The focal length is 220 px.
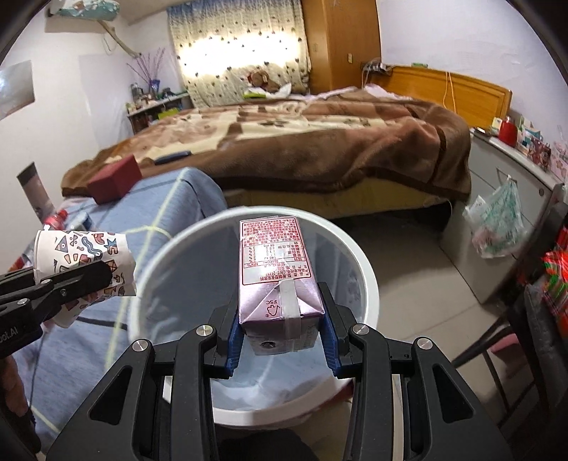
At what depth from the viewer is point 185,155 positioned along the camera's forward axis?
67.6 cm

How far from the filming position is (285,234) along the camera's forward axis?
120 mm

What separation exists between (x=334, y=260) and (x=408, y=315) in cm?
59.5

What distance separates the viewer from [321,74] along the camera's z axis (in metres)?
1.684

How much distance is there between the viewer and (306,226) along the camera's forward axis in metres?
0.253

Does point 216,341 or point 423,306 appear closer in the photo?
point 216,341

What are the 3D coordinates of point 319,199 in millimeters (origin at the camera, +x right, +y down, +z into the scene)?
(120, -107, 626)

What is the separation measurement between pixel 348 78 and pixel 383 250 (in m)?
1.618

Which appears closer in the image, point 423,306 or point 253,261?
point 253,261

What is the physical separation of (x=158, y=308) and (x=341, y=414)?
0.520 meters

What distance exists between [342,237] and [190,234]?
17.5cm

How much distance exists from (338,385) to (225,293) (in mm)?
211

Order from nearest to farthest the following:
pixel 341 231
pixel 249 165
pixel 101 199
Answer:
1. pixel 341 231
2. pixel 101 199
3. pixel 249 165

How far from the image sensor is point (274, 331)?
3.56 inches

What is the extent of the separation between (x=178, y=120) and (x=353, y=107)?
3.800ft

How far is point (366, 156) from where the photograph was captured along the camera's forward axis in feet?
1.898

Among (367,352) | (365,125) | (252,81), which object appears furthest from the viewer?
(252,81)

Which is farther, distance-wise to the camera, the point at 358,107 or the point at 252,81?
the point at 252,81

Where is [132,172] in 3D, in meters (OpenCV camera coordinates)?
(-0.331, -0.143, 0.401)

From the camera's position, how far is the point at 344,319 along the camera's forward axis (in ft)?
0.276

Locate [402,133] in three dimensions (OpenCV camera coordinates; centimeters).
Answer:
(39.5, -32.6, 56.4)

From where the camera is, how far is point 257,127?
2.603 ft

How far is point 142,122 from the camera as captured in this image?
75.38 inches
